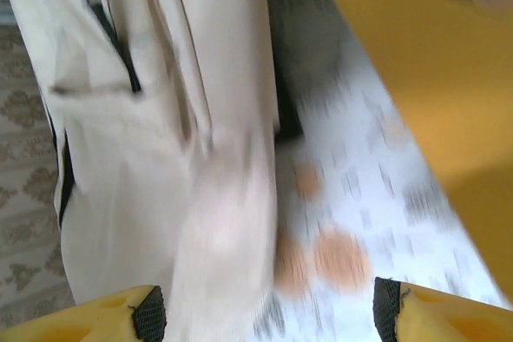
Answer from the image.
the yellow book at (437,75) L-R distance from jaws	Right by 4.5 centimetres
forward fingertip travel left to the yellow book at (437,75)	2.2 centimetres
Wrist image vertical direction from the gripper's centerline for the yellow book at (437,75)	Up
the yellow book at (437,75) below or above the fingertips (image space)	Above
